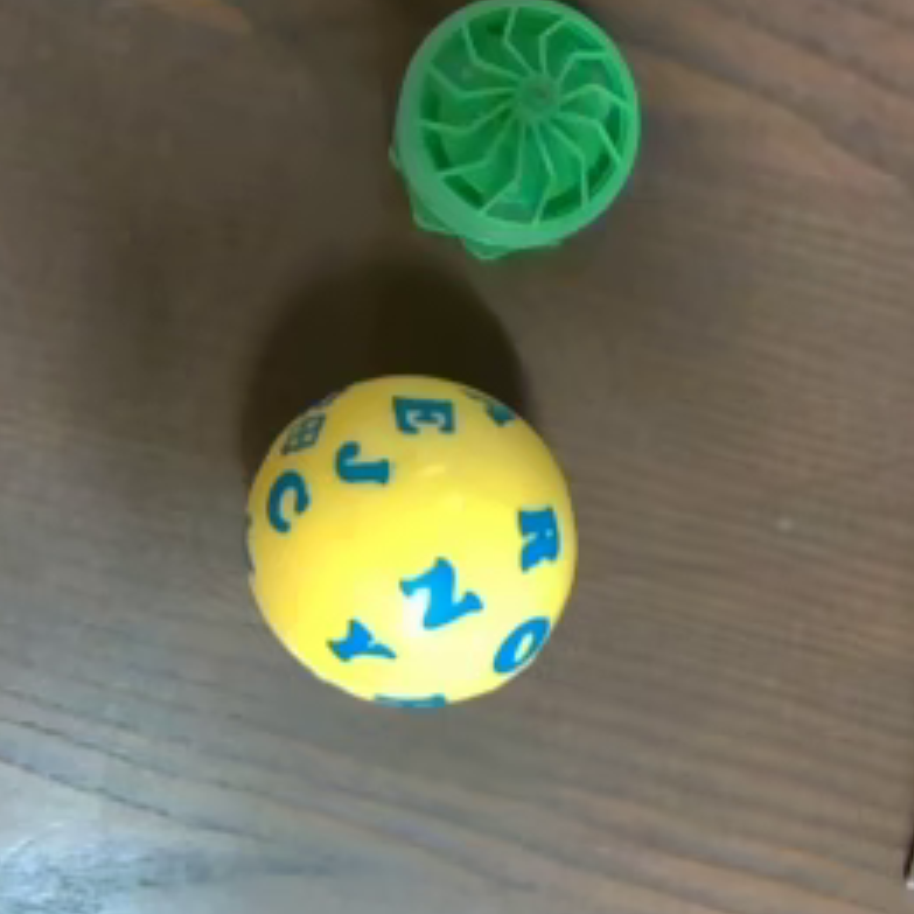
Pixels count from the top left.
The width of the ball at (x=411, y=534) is 62 mm.
